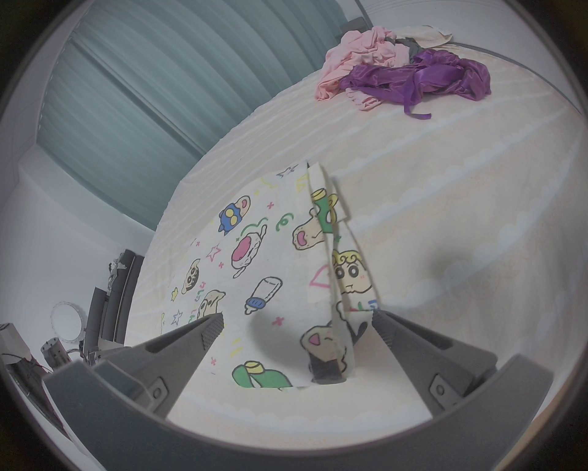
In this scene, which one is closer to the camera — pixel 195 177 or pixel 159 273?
pixel 159 273

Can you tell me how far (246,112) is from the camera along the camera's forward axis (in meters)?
1.094

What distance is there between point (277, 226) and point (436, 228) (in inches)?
5.54

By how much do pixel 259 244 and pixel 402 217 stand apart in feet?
0.445

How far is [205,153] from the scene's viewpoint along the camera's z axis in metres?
1.298

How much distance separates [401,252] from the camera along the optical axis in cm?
11.0

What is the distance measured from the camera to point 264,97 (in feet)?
3.356

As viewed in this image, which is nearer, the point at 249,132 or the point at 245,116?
the point at 249,132

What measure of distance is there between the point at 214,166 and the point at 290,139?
1.468 ft

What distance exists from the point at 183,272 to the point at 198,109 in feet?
4.900

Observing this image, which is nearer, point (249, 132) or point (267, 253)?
point (267, 253)

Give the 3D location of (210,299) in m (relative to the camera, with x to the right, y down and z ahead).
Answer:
(-0.086, 0.066, 0.147)

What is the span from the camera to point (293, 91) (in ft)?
1.990

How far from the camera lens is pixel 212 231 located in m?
0.209

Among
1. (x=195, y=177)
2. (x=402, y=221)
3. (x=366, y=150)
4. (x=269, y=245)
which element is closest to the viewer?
(x=402, y=221)

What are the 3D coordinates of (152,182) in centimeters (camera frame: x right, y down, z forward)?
(-157.1, -59.8, 135.1)

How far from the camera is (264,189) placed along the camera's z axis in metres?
0.187

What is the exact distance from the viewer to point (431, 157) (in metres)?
0.124

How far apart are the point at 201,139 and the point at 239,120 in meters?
0.392

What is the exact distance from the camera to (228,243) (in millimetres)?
179

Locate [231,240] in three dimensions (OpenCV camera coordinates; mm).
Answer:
(-73, 6, 179)

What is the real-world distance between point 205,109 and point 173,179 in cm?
82.5

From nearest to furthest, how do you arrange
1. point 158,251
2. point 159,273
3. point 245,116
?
point 159,273 < point 158,251 < point 245,116
